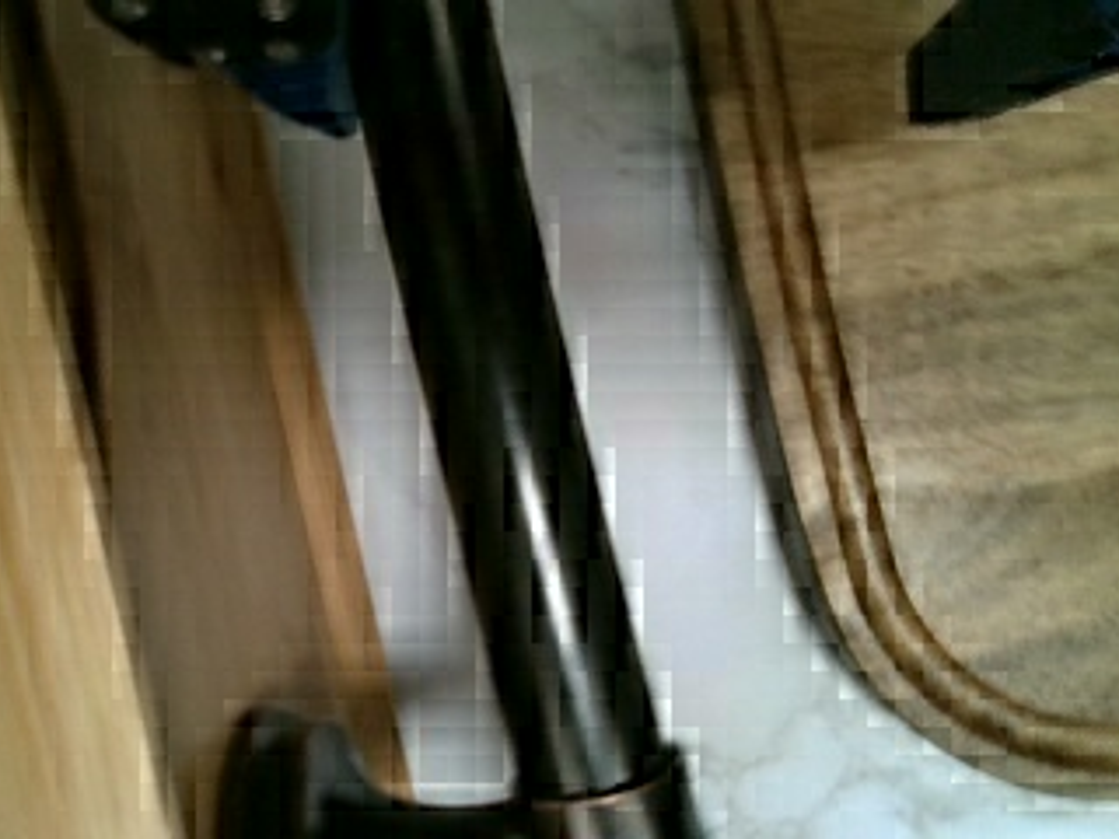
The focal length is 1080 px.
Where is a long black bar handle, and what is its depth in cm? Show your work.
Position in the image: (592, 753)
Opposite edges: (438, 440), (574, 406)
Span in the image = √((574 - 438)² + (440 - 406)²) = 140 px
True span ≈ 1.9 cm
Distance from the camera = focal length × true span / span in the image = 1080 × 1.9 / 140 = 14.7 cm
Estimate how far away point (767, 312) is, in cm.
21.6
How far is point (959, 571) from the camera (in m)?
0.21
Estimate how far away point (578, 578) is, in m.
0.15
